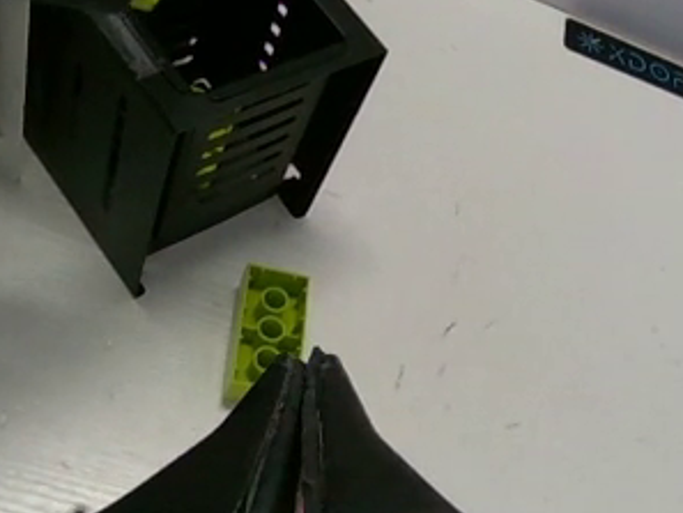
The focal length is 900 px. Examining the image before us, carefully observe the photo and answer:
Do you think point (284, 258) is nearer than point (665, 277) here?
Yes

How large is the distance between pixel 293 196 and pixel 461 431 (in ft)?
0.49

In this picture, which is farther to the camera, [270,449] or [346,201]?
[346,201]

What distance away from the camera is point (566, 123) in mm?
593

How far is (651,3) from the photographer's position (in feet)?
2.09

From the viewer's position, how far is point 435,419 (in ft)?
1.47

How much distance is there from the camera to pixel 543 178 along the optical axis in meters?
0.56

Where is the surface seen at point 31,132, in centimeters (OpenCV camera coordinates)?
(-15.1, -6.0, 44.0)

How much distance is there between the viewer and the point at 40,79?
403mm

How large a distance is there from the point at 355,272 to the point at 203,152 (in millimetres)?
135

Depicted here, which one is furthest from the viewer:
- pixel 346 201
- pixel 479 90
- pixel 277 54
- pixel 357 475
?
pixel 479 90

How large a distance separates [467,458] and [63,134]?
0.808 ft

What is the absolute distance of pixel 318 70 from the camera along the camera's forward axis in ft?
1.19

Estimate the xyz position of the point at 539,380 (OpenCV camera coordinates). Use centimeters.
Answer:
(10.5, 6.6, 47.9)

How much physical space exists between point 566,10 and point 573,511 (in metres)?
0.37

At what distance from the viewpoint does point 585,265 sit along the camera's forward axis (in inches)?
20.94

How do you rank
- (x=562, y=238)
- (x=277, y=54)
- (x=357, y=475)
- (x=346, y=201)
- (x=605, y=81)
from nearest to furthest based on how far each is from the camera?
(x=357, y=475)
(x=277, y=54)
(x=346, y=201)
(x=562, y=238)
(x=605, y=81)

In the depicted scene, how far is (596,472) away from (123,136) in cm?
28.8

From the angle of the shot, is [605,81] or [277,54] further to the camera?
[605,81]

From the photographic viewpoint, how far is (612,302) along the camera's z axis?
0.52m

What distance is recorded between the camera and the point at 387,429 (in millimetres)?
437

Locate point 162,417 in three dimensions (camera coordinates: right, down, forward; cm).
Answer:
(-8.1, 7.3, 40.5)

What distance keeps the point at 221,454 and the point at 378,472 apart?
0.058 ft
